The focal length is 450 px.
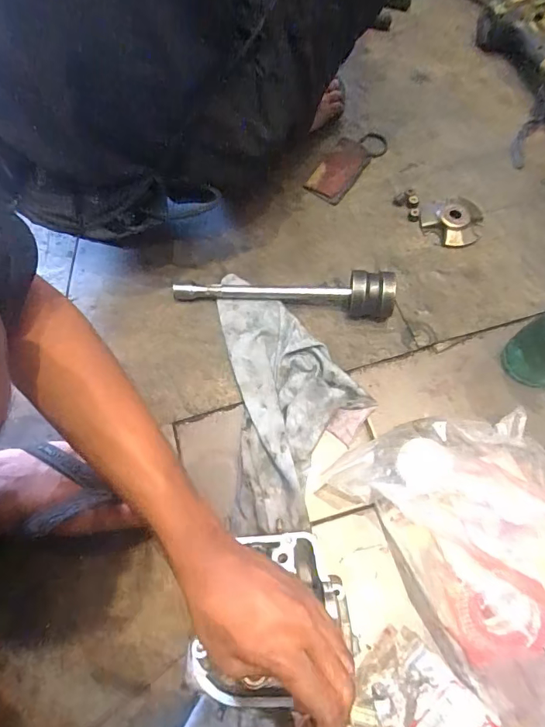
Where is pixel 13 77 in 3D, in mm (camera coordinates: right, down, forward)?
(-253, -279, 430)

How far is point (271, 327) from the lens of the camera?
537 mm

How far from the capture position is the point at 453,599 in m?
0.421

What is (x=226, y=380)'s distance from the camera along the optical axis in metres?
0.523

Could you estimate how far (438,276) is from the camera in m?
0.549

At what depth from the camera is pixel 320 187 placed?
24.20 inches

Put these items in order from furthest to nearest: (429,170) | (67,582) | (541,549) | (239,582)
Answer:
1. (429,170)
2. (67,582)
3. (541,549)
4. (239,582)

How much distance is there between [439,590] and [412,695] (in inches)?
3.46

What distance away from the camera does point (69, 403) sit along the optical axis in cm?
31.4

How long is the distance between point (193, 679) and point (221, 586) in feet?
0.367

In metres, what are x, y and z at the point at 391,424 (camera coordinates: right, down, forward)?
(0.133, 0.068, 0.514)

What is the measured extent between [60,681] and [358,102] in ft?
2.592

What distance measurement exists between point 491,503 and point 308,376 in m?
0.212

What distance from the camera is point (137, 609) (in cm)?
43.2

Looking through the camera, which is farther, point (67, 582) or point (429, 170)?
point (429, 170)

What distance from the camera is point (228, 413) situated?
1.684 ft

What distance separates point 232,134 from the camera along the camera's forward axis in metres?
0.451

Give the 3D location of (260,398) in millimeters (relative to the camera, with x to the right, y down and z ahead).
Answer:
(-13, 37, 488)

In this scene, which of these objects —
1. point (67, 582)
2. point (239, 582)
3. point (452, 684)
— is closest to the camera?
point (239, 582)

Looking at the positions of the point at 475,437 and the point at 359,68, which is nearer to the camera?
the point at 475,437

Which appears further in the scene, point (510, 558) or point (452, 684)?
point (452, 684)

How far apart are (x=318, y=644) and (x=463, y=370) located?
13.37 inches

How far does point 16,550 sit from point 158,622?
164mm
